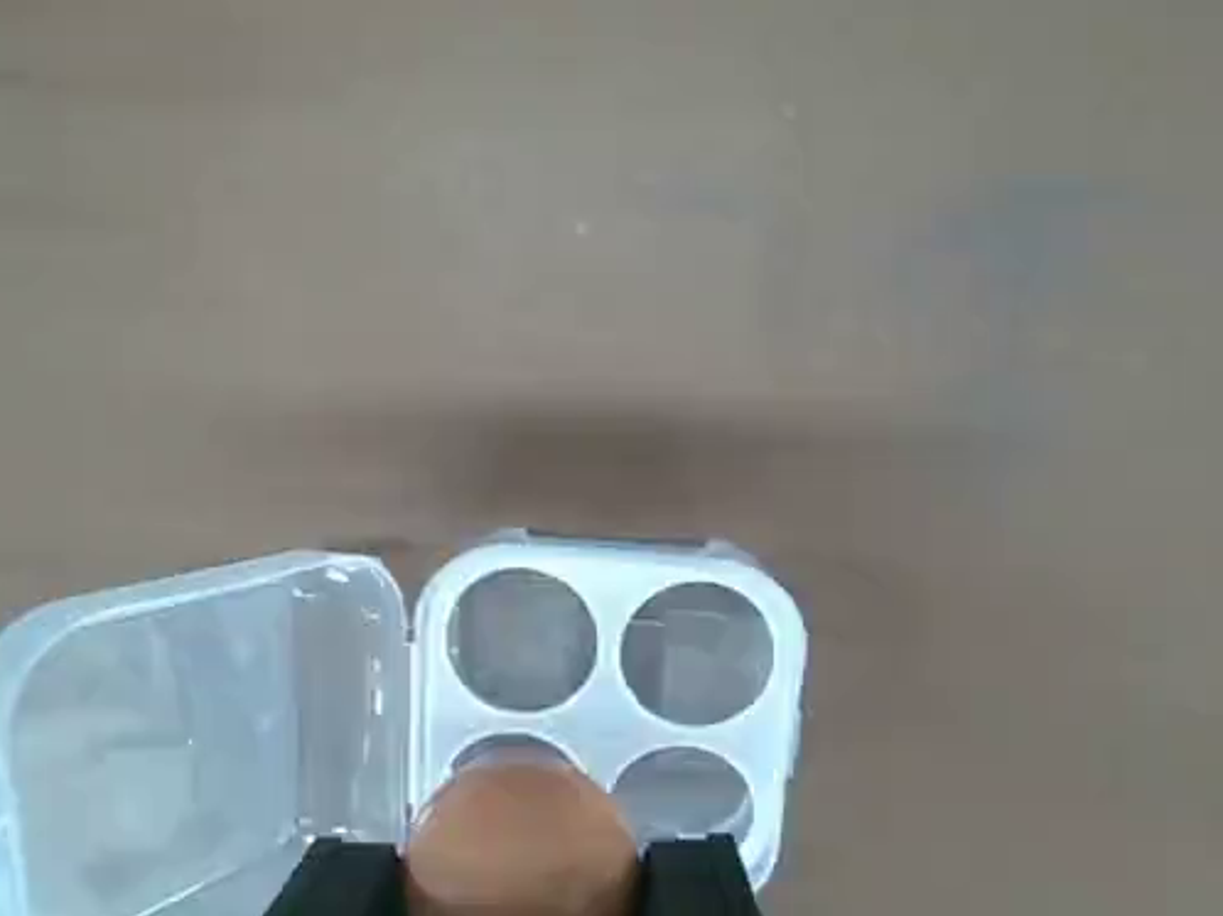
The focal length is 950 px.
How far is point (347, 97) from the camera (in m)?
0.250
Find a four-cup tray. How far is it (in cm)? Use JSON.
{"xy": [615, 674], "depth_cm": 25.4}
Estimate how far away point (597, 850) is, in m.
0.129
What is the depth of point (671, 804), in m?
0.274
